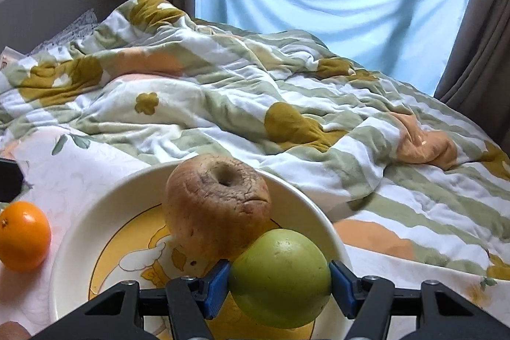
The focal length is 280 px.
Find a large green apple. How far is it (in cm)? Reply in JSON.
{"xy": [281, 278], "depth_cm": 11.6}
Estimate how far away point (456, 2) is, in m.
0.772
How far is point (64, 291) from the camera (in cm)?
13.1
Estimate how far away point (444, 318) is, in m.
0.061
